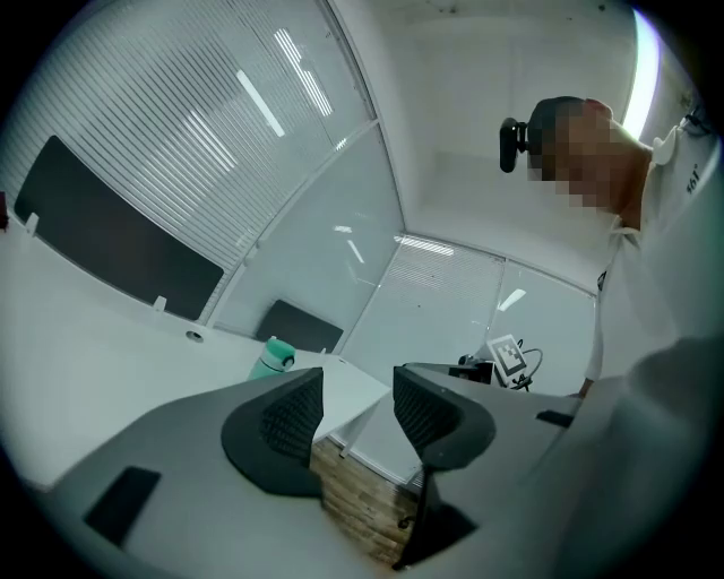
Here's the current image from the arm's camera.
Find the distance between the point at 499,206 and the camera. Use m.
1.71 m.
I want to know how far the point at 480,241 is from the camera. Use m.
1.63 m.
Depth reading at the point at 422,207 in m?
2.07 m.
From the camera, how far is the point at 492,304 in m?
1.36 m.
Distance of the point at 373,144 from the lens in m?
1.04 m.
